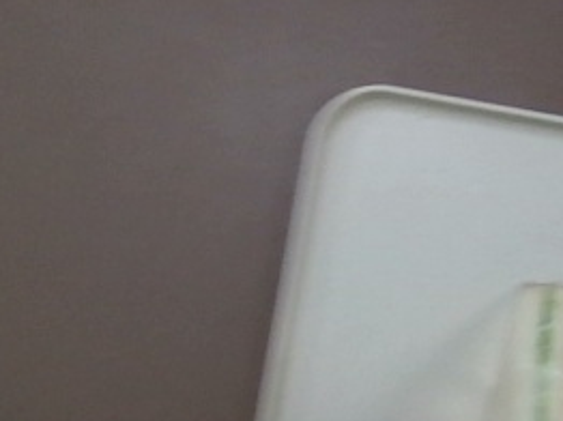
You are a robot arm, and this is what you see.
### I want to know how far the point at (280, 63) is from the point at (24, 200).
A: 15.1 cm B: 23.3 cm
A

### I want to know how far the point at (153, 63) is from the point at (166, 258).
A: 18.1 cm B: 58.4 cm C: 32.5 cm D: 10.0 cm
D

### I want to know how far the point at (310, 224) is from the point at (24, 387).
A: 31.4 cm B: 17.2 cm C: 103.9 cm D: 57.1 cm
B

### distance from camera to the point at (24, 387)?
A: 69.3 cm B: 45.0 cm
B

### Report the depth value at the point at (153, 63).
A: 44.8 cm B: 185.8 cm C: 378.4 cm D: 91.2 cm
A

### Need depth of the point at (310, 224) from the camera.
A: 42.6 cm B: 28.9 cm C: 62.8 cm D: 92.6 cm
A

### Where along the depth axis is the point at (435, 346), counting from the camera?
A: 11.3 cm B: 40.9 cm C: 21.5 cm
B

